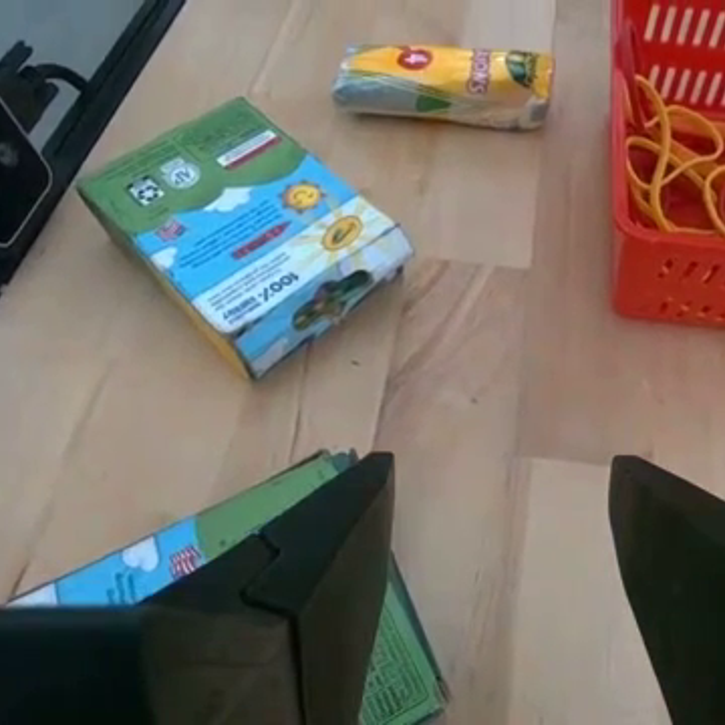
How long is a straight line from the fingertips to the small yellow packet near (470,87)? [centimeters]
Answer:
22.0
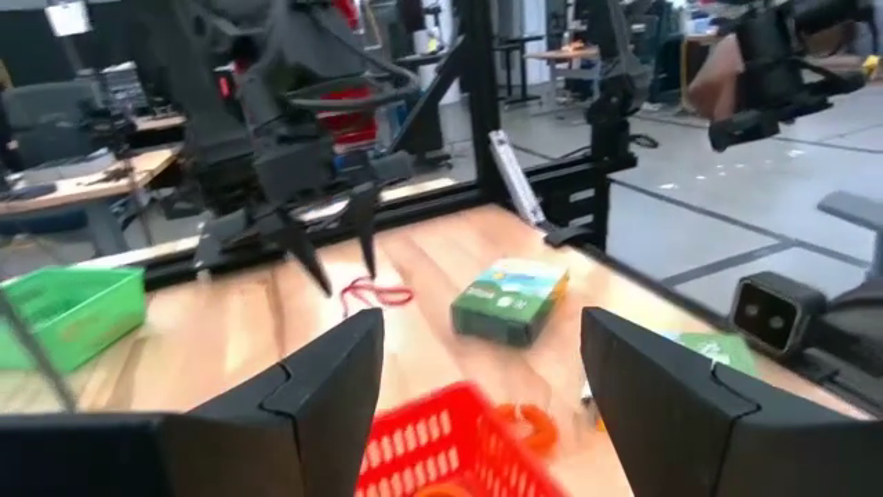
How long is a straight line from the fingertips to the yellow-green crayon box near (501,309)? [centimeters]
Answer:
26.8
